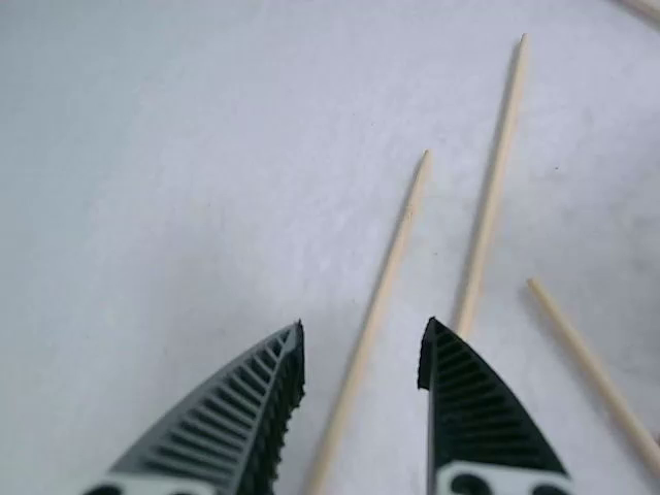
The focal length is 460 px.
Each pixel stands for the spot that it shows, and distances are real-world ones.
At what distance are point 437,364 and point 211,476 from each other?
2.19 inches

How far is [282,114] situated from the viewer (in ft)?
0.867

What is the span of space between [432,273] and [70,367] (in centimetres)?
17.6

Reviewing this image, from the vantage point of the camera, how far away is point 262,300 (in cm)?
21.2

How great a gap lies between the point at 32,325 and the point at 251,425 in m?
0.206

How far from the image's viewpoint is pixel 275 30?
0.301m

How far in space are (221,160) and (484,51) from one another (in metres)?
0.153

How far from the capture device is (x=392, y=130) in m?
0.238

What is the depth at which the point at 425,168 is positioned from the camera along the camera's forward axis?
22.2 cm

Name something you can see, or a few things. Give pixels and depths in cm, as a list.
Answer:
- short stick (397,249): 20.6 cm

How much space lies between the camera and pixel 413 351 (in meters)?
0.184

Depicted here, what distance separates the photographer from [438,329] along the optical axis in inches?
4.88

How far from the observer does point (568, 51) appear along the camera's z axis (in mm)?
231

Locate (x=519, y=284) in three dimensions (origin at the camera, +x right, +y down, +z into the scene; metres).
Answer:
(0.075, 0.014, 0.185)

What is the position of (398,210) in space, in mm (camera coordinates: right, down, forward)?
(31, -17, 215)

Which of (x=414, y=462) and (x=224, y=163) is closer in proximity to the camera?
(x=414, y=462)

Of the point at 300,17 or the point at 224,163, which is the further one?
the point at 300,17

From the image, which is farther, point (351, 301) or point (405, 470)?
point (351, 301)
